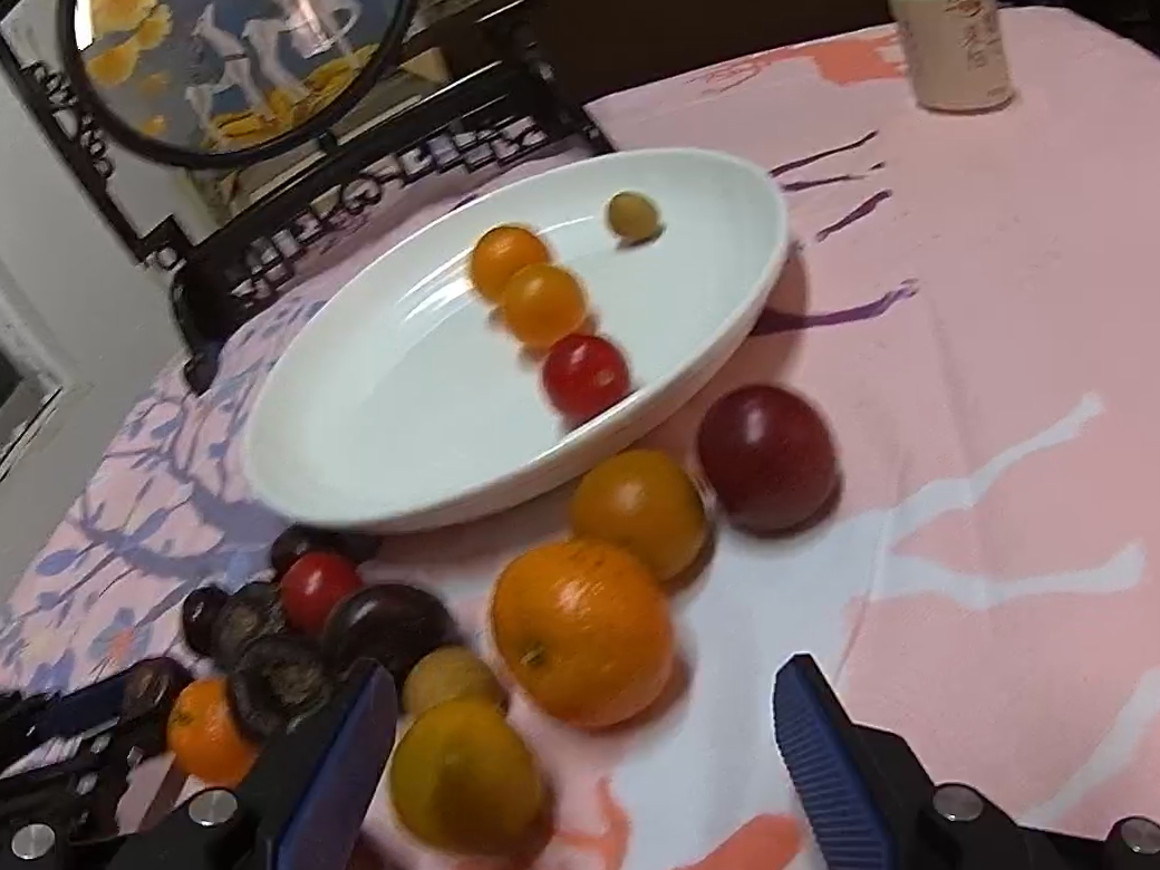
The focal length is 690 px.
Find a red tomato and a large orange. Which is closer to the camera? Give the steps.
Red tomato: pixel (583, 370), depth ≈ 21.2 cm
Large orange: pixel (577, 618), depth ≈ 14.1 cm
Depths: 14.1 < 21.2
Closer to the camera: large orange
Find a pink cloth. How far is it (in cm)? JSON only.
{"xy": [1159, 532], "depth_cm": 12.2}
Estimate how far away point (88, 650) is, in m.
0.299
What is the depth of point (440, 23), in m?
1.022
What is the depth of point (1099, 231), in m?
0.195
